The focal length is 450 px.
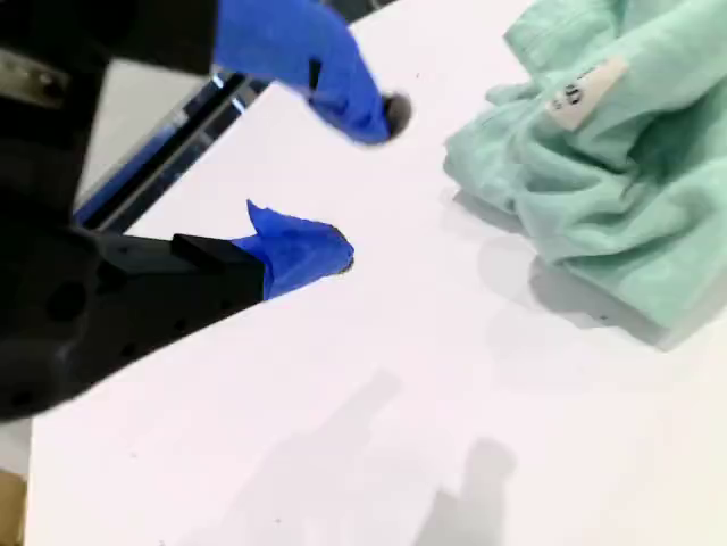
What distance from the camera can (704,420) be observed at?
127 millimetres

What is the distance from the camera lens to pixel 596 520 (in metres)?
0.12

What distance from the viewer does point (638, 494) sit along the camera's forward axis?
0.403ft

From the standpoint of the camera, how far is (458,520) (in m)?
0.15

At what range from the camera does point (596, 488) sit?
0.13 m

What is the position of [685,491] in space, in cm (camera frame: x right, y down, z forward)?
(8.4, 5.6, 11.7)

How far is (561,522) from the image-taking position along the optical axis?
0.13 meters

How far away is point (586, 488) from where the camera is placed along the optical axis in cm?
13.2

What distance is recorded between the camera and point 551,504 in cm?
13.4

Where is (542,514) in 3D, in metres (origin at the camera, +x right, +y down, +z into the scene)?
(0.053, 0.071, 0.134)

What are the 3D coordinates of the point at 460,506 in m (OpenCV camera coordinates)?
(0.032, 0.077, 0.150)

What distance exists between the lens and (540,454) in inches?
5.81
